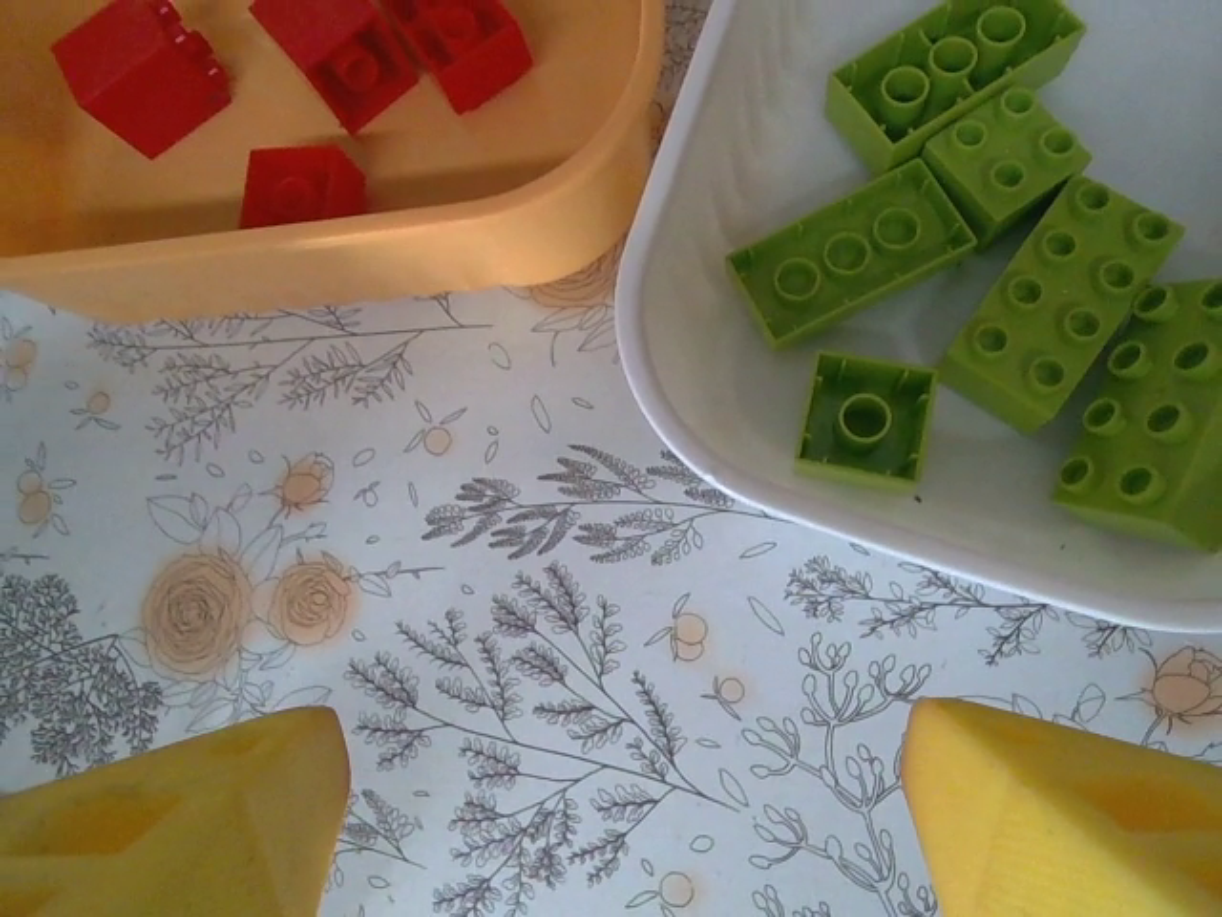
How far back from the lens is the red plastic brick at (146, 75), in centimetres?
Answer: Estimated at 25.6 centimetres.
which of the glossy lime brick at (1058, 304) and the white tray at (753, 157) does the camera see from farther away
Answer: The white tray, I'd say.
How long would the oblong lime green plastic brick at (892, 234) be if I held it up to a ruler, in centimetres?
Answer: Approximately 6.2 centimetres.
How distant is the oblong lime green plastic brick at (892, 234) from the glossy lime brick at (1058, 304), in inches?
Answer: Close to 1.9 inches.
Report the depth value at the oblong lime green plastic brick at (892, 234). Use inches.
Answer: About 8.5 inches.
